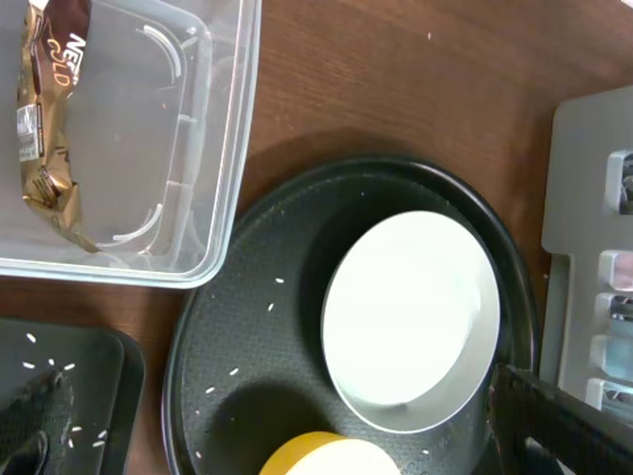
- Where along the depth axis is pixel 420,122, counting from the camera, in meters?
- Pixel 420,122 lies at roughly 0.402m from the camera.
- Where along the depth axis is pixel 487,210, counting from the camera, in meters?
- Pixel 487,210 lies at roughly 0.407m from the camera.
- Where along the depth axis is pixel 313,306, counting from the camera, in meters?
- Pixel 313,306 lies at roughly 0.344m from the camera.
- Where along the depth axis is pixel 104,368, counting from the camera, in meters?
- Pixel 104,368 lies at roughly 0.270m from the camera.
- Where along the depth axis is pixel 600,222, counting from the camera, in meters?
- Pixel 600,222 lies at roughly 0.430m from the camera.
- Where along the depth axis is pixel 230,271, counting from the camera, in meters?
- Pixel 230,271 lies at roughly 0.311m from the camera.
